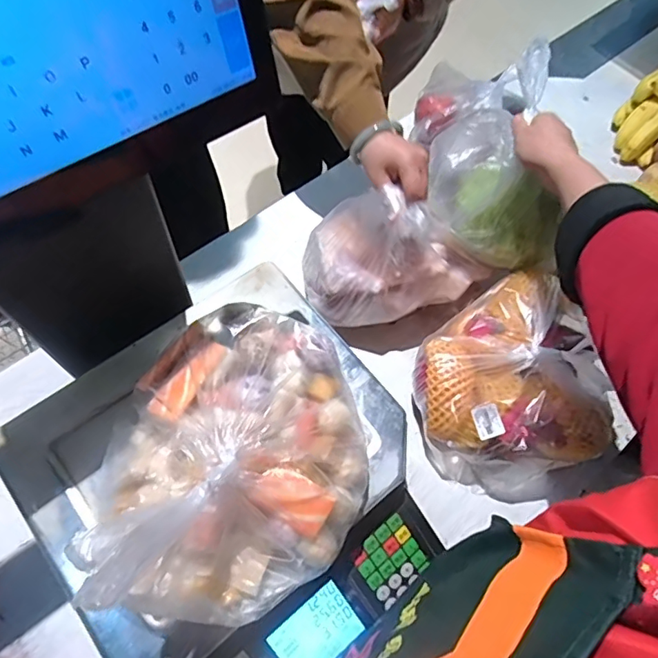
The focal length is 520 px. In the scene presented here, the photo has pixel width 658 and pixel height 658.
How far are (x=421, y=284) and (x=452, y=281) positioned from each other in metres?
0.07

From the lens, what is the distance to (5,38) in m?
0.28

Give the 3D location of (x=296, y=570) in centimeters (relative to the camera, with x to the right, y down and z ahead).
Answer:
(-2.9, 21.3, 45.5)

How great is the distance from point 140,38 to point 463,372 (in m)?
0.48

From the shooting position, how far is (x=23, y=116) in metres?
0.30

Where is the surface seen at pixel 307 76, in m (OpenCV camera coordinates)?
(-0.027, -0.321, 0.656)

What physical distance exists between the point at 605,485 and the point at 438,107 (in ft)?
2.09

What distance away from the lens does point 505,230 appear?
658 mm

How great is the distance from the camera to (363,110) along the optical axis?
64.1cm

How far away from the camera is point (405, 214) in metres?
0.61

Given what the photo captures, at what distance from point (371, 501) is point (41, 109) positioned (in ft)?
1.38

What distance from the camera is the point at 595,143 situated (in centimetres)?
96.2

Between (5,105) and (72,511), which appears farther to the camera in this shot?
(72,511)

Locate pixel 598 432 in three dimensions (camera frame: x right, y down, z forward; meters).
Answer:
(0.321, 0.124, 0.614)

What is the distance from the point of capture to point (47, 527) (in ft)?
1.55

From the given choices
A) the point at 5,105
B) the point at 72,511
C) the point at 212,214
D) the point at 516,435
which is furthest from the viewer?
the point at 212,214

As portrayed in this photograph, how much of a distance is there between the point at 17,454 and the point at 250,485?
25.1 centimetres

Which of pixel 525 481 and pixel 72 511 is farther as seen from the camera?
pixel 525 481

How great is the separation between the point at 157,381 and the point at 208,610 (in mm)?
202

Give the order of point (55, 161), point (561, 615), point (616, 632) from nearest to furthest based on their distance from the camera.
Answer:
point (616, 632) → point (561, 615) → point (55, 161)

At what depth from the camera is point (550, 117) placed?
57.6cm

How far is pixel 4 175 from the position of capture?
0.31 m

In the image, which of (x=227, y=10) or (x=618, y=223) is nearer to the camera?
(x=227, y=10)
